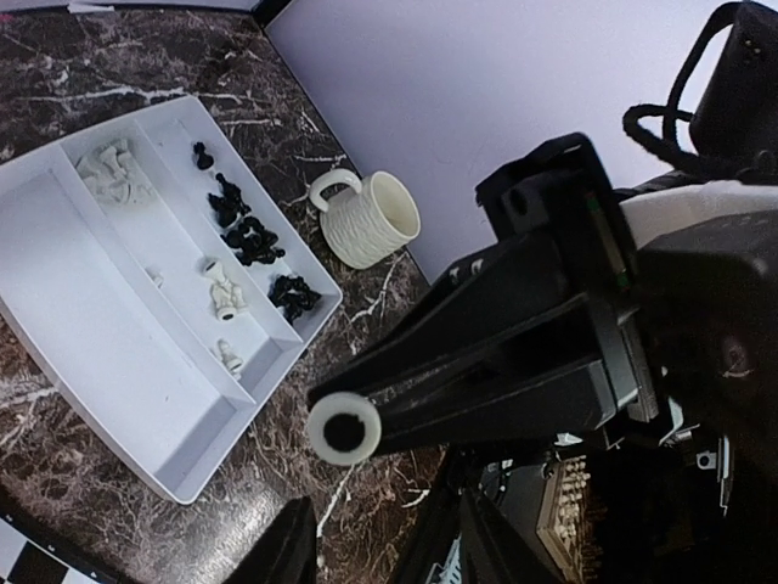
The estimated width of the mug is 4.6 inches.
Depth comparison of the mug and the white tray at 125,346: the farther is the mug.
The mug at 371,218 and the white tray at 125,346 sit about 11.4 inches from each other.
